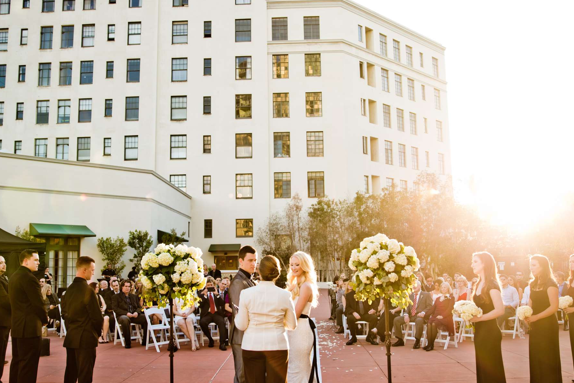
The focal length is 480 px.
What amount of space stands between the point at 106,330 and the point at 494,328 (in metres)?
10.9

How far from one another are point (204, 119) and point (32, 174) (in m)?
19.3

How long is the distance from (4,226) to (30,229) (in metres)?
1.18

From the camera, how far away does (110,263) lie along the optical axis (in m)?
26.8

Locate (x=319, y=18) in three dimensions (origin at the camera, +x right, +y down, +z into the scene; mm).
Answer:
(3003, -15842, 45057)

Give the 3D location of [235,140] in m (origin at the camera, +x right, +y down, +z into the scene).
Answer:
(-4.50, -4.34, 41.90)

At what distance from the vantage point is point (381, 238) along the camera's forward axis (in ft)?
21.2

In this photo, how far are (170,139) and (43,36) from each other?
14.6 m

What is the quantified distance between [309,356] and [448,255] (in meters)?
29.0

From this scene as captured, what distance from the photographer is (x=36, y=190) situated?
24.5 metres

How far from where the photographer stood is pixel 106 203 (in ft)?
90.2

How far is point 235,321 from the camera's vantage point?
5.09m

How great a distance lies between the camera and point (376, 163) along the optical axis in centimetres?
4531

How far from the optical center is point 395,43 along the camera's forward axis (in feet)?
164

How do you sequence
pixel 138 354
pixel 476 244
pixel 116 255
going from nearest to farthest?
pixel 138 354, pixel 116 255, pixel 476 244

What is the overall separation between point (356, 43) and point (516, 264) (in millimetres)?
24077

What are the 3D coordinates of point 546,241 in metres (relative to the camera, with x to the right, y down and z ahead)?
(19.32, 3.76, 36.41)

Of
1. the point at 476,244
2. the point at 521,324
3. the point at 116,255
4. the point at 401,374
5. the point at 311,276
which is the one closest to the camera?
the point at 311,276

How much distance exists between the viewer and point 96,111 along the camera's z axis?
4122cm

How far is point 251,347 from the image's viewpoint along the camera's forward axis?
4896mm

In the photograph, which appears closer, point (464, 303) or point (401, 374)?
point (464, 303)

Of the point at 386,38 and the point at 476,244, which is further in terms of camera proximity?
the point at 386,38

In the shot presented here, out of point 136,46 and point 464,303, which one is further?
point 136,46
